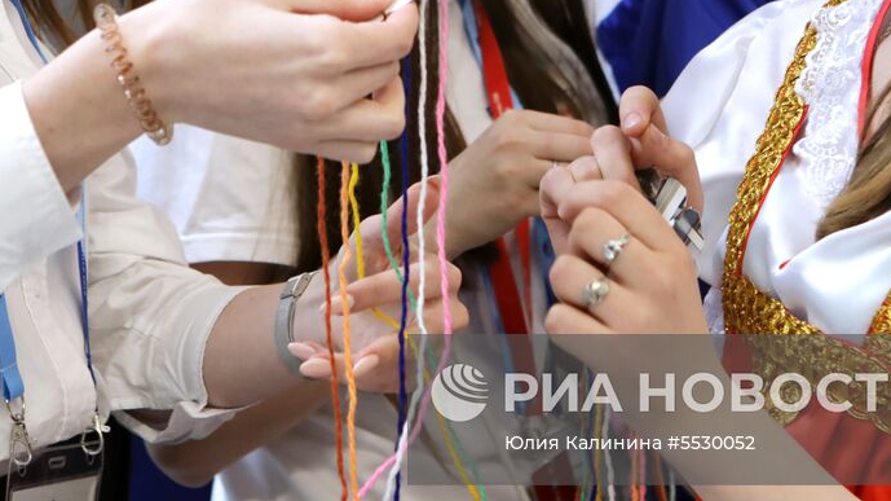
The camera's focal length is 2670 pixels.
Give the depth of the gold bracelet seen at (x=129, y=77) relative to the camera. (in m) 1.29
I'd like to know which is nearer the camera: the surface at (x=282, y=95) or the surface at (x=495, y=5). surface at (x=282, y=95)
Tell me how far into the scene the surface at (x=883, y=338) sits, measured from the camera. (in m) 1.39
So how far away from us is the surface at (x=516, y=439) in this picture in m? 1.71
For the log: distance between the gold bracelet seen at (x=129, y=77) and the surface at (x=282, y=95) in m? 0.07
